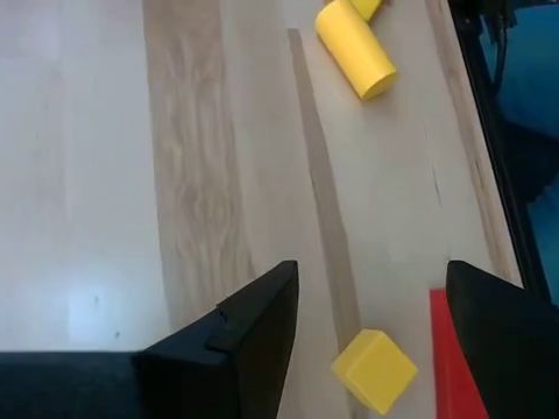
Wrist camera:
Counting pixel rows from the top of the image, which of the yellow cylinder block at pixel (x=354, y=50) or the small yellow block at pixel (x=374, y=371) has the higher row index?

The small yellow block.

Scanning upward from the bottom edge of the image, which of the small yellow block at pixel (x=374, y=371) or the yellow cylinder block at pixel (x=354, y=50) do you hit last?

The yellow cylinder block.

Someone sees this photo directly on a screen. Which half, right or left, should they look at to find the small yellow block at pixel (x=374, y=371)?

Right.

